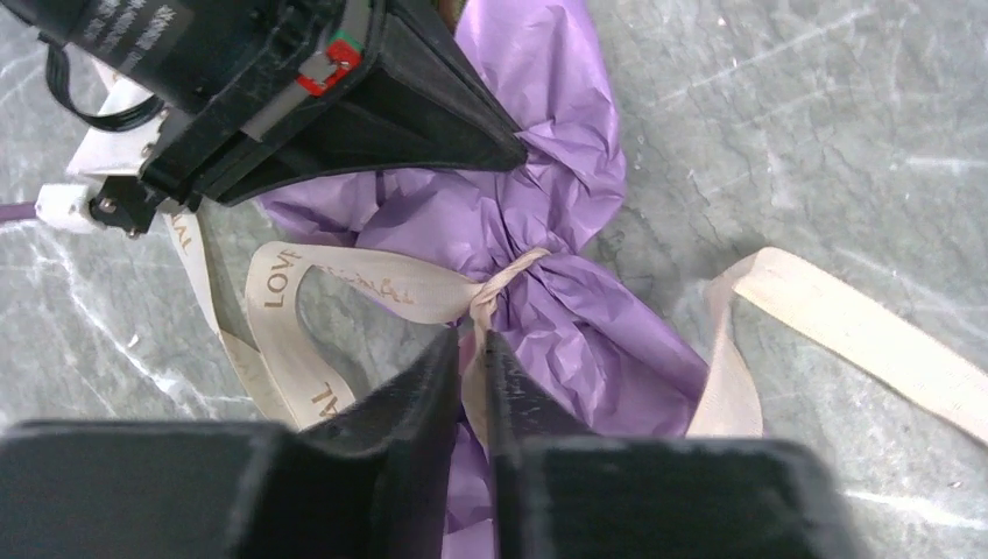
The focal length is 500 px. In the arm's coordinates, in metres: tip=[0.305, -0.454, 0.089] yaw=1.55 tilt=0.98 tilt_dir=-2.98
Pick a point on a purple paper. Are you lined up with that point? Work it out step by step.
Purple paper: pixel (608, 360)
Where the gripper would land if lowered straight down: (521, 335)
Offset right in the picture ≈ 0.038 m
Offset up in the picture ≈ -0.007 m
Picture right, in the arm's axes = (cos(yaw), sin(yaw)) = (cos(1.55), sin(1.55)) = (0.021, 1.000)
Picture up, in the arm's axes = (-sin(yaw), cos(yaw)) = (-1.000, 0.021)
Move = offset right * picture right + offset up * picture up = 0.038 * (0.021, 1.000) + (-0.007) * (-1.000, 0.021) = (0.008, 0.038) m
Goal = tip + move = (0.305, -0.454) + (0.008, 0.038) = (0.313, -0.416) m
Length of the move = sqrt(0.008^2 + 0.038^2) = 0.039 m
Lined up (within 0.02 m)? 0.039 >= 0.02, so no
